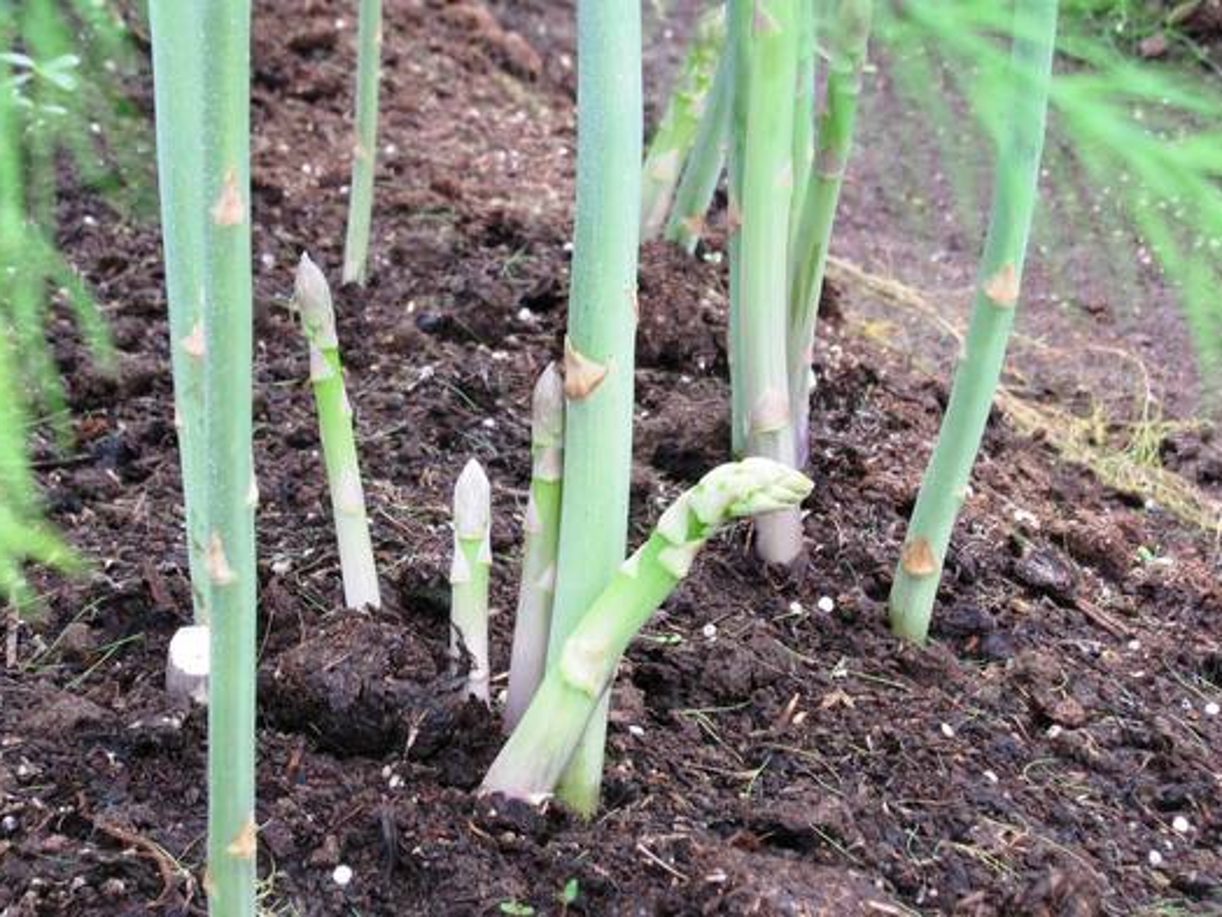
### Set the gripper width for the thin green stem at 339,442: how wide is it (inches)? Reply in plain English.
Looks like 0.4 inches.

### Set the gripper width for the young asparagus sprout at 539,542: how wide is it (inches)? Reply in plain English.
Looks like 0.4 inches.

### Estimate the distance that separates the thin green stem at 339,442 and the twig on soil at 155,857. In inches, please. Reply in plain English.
Best guess: 5.6 inches.

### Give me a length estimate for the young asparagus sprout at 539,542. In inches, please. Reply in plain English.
Probably 4.2 inches.

